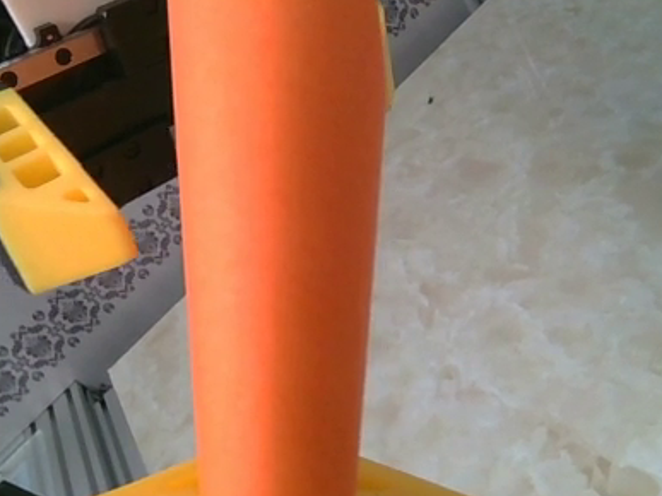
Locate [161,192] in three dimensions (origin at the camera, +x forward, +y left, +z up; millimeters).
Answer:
(784, 201, 66)

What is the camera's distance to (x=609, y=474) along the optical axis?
0.421 metres

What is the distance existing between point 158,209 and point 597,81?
1.613ft

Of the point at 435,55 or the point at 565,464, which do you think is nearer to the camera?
the point at 565,464

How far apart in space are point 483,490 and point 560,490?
0.161 feet

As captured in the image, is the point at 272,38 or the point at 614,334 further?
the point at 614,334

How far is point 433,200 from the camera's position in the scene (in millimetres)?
667

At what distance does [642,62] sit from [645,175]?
146 mm

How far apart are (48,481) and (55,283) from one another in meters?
0.655

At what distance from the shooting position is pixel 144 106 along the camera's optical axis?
217mm

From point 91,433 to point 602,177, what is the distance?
22.56 inches

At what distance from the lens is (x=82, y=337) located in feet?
2.627

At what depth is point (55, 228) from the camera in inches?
5.94

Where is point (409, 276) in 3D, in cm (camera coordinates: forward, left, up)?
(61.9, -7.0, -2.5)

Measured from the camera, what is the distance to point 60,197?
0.503ft

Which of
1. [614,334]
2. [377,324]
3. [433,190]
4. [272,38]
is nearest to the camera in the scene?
[272,38]

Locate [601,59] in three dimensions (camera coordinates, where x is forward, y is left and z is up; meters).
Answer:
(0.669, -0.262, 0.185)

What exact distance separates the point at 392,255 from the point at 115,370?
36.4 cm

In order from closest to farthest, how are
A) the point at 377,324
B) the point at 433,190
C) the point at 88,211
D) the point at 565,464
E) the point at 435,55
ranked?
1. the point at 88,211
2. the point at 565,464
3. the point at 377,324
4. the point at 433,190
5. the point at 435,55

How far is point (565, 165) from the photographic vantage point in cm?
60.5

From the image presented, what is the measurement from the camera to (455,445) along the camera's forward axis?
487 millimetres

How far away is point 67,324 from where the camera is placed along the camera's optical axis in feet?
2.577

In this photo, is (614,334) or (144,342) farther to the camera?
(144,342)
